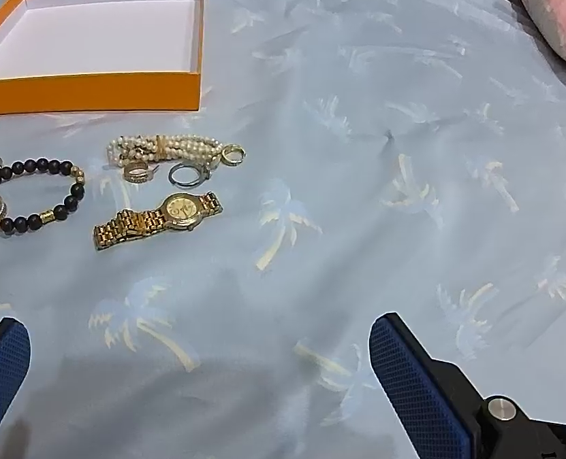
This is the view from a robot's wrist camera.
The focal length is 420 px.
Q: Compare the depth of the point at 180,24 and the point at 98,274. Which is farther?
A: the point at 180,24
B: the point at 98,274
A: A
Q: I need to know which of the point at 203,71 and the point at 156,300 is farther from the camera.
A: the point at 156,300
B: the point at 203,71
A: B
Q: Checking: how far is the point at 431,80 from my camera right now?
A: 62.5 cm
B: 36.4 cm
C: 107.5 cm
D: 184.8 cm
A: B
